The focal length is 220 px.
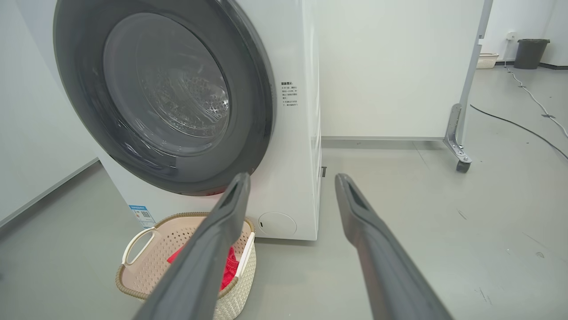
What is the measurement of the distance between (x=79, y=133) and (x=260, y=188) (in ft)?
3.494

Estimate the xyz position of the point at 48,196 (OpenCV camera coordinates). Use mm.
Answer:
(-1129, 103, 998)

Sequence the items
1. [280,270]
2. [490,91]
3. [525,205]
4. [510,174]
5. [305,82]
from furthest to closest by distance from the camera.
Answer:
[490,91], [510,174], [525,205], [280,270], [305,82]

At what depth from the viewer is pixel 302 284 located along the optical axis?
1.750 ft

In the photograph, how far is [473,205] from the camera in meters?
0.687

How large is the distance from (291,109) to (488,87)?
2.132 m

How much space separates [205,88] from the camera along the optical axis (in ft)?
1.464

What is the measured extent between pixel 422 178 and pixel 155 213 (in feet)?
3.092

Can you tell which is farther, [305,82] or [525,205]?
[525,205]

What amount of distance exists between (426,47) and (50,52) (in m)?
1.063

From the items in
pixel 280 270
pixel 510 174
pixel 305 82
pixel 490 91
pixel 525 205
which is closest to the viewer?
pixel 305 82

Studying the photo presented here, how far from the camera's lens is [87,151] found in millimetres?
1051

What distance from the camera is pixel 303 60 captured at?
0.361 metres

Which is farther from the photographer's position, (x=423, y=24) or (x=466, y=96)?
(x=466, y=96)

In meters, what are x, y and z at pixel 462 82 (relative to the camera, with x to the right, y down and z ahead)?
(0.670, -0.345, 0.784)

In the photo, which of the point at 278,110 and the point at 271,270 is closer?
the point at 278,110

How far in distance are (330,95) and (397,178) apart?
0.438 metres

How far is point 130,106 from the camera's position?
49.4cm

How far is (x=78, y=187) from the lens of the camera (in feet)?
3.402

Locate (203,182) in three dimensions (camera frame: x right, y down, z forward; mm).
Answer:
(-179, 14, 488)

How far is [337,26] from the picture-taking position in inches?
30.51

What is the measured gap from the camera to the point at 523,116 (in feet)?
3.844

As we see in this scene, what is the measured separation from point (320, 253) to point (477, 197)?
58.3cm
